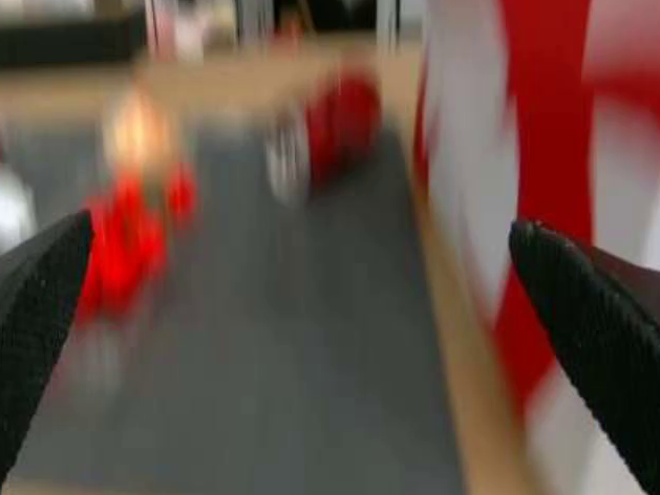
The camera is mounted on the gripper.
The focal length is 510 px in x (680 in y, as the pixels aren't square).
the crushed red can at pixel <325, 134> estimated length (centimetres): 13.2
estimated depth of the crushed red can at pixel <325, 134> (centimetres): 45.0
